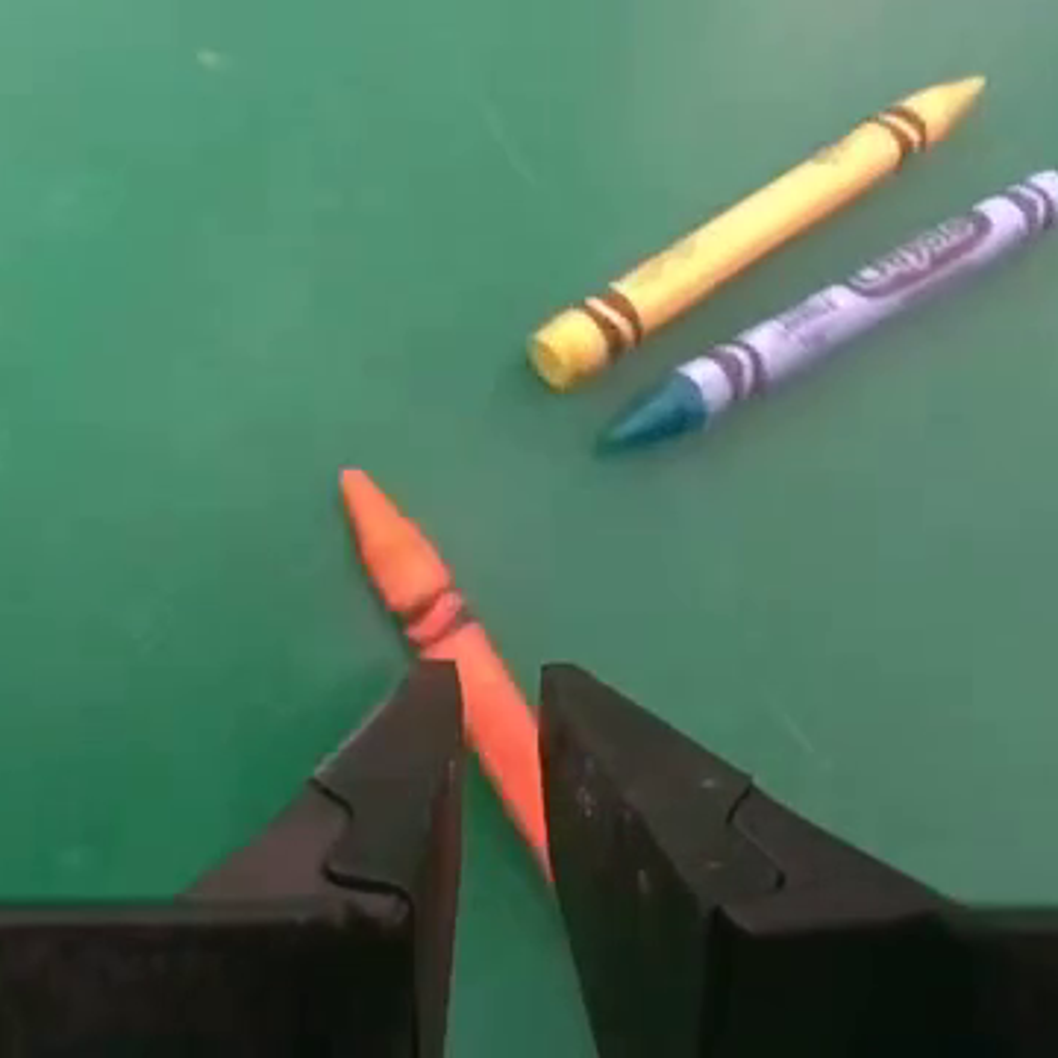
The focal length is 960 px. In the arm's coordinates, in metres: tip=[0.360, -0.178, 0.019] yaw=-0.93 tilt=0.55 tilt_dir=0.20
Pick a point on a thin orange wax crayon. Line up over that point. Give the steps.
Thin orange wax crayon: at (439, 612)
Spot straight below the gripper: (460, 701)
Gap right in the picture ≈ -0.004 m
Gap up in the picture ≈ 0.012 m
Picture right, in the arm's axes = (cos(yaw), sin(yaw)) = (cos(-0.93), sin(-0.93)) = (0.598, -0.802)
Picture up, in the arm's axes = (-sin(yaw), cos(yaw)) = (0.802, 0.598)
Move = gap right × picture right + gap up × picture up = -0.004 × (0.598, -0.802) + 0.012 × (0.802, 0.598) = (0.007, 0.010) m
Target = tip + move = (0.360, -0.178) + (0.007, 0.010) = (0.367, -0.168) m
Distance to move = √(0.007² + 0.010²) = 0.012 m
Lined up before moving (within 0.02 m)? 0.012 < 0.02, so yes
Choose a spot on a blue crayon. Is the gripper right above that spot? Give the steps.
Blue crayon: at (850, 310)
Spot straight below the gripper: (460, 701)
Gap right in the picture ≈ 0.056 m
Gap up in the picture ≈ 0.055 m
Picture right, in the arm's axes = (cos(yaw), sin(yaw)) = (cos(-0.93), sin(-0.93)) = (0.598, -0.802)
Picture up, in the arm's axes = (-sin(yaw), cos(yaw)) = (0.802, 0.598)
Move = gap right × picture right + gap up × picture up = 0.056 × (0.598, -0.802) + 0.055 × (0.802, 0.598) = (0.078, -0.012) m
Target = tip + move = (0.360, -0.178) + (0.078, -0.012) = (0.438, -0.190) m
Distance to move = √(0.078² + (-0.012)²) = 0.079 m
Lined up (within 0.02 m)? 0.079 ≥ 0.02, so no
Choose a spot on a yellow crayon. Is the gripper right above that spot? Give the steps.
Yellow crayon: at (759, 227)
Spot straight below the gripper: (460, 701)
Gap right in the picture ≈ 0.042 m
Gap up in the picture ≈ 0.067 m
Picture right, in the arm's axes = (cos(yaw), sin(yaw)) = (cos(-0.93), sin(-0.93)) = (0.598, -0.802)
Picture up, in the arm's axes = (-sin(yaw), cos(yaw)) = (0.802, 0.598)
Move = gap right × picture right + gap up × picture up = 0.042 × (0.598, -0.802) + 0.067 × (0.802, 0.598) = (0.079, 0.006) m
Target = tip + move = (0.360, -0.178) + (0.079, 0.006) = (0.439, -0.172) m
Distance to move = √(0.079² + 0.006²) = 0.079 m
Lined up (within 0.02 m)? 0.079 ≥ 0.02, so no
